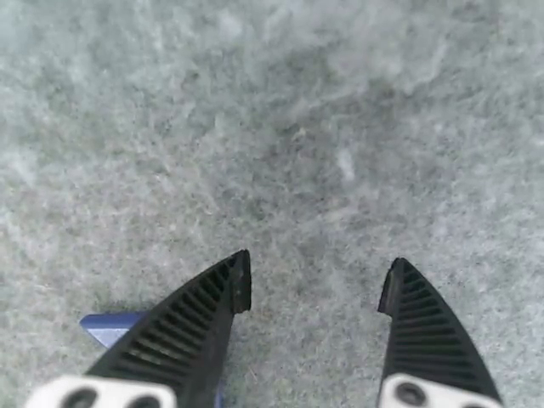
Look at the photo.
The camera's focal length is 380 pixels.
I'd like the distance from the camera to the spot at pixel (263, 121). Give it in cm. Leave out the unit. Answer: 12.6
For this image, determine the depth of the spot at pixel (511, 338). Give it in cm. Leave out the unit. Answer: 14.5
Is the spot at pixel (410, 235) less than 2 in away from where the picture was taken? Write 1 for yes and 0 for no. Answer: 0
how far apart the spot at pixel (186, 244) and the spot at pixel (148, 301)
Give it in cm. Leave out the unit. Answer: 2.6
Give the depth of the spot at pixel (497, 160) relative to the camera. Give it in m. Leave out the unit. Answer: 0.130
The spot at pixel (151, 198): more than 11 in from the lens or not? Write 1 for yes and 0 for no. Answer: 0
